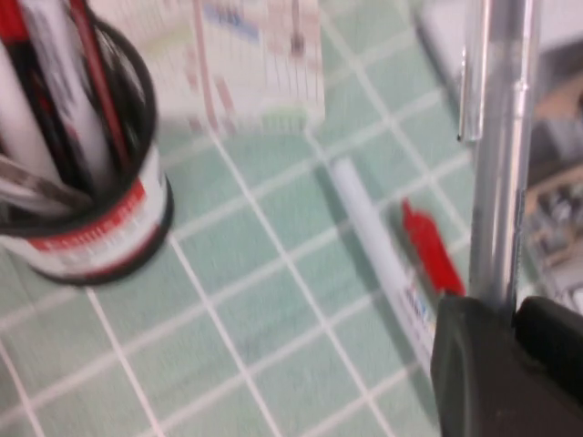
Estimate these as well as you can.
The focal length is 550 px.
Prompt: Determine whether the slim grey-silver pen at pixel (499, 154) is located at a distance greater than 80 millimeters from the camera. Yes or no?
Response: yes

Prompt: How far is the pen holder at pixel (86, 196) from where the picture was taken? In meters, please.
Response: about 0.231 meters

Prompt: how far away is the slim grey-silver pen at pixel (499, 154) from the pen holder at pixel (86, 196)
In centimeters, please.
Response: about 17.7 centimeters

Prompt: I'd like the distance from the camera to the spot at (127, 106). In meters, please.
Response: about 0.235 meters

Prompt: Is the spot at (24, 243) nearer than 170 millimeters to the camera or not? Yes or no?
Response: no

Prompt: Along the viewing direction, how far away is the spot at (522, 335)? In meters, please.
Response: about 0.113 meters

